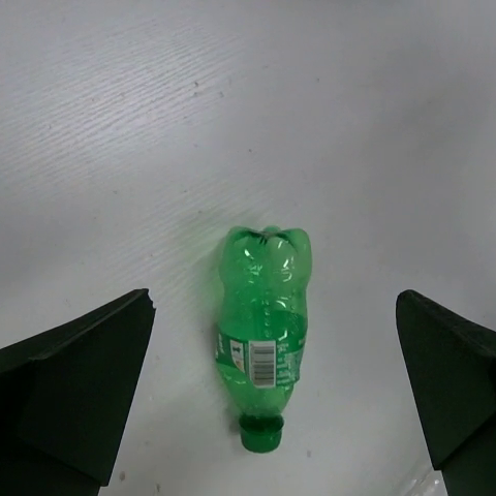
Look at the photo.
With a tolerance of 30 mm, is the gripper pointed at the green bottle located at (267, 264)? Return JSON. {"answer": false}
How far forward, along the gripper's axis, is the green bottle from the tips of the jaws? [mm] Return JSON. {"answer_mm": 75}
